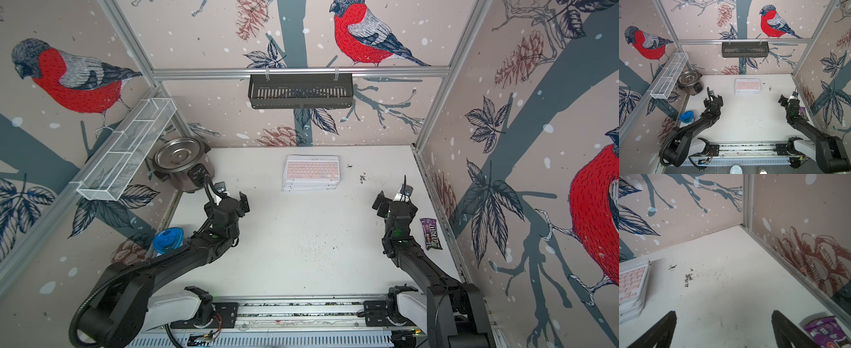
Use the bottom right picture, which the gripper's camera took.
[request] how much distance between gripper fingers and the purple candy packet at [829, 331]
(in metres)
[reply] 0.214m.
